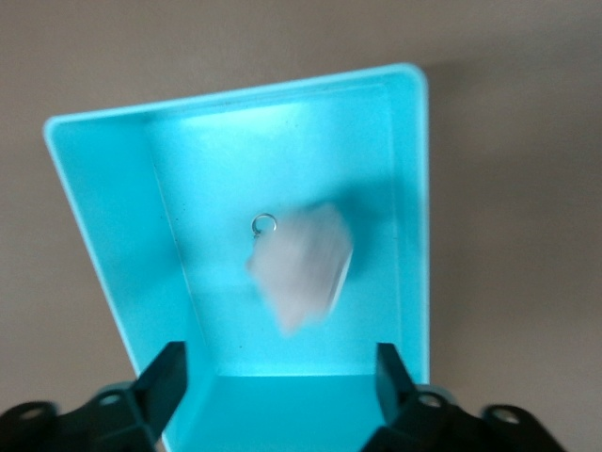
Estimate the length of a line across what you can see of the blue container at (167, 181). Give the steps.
True span ≈ 24.2 cm
Opposite edges: (108, 298), (427, 249)
Span in pixels = √((427 − 108)² + (298 − 249)²) = 323 px
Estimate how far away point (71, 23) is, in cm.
30.3
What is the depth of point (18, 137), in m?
0.35
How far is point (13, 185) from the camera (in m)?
0.37
